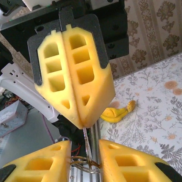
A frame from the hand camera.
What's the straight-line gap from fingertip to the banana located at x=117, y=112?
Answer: Around 39.6cm to the banana located at x=117, y=112.
